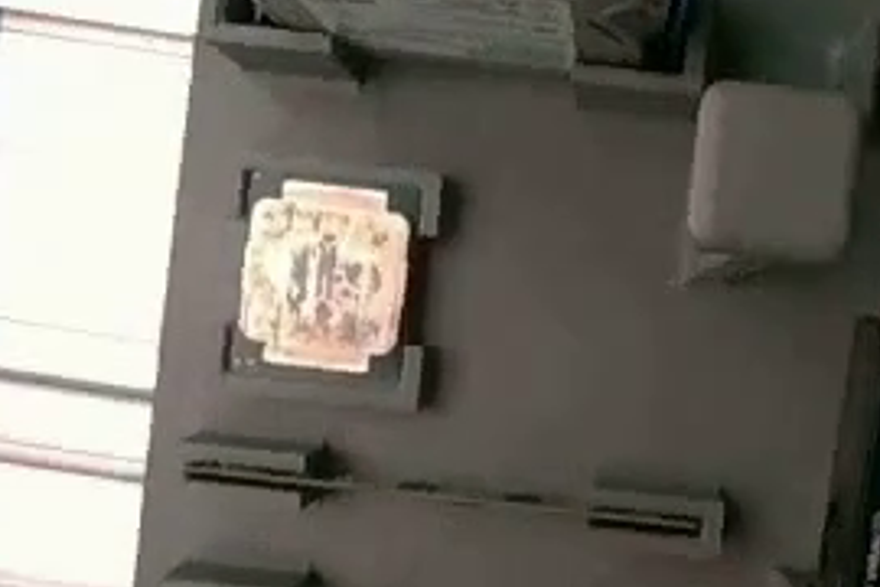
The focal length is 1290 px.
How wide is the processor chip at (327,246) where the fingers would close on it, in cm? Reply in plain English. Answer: I'd say 4.3 cm.
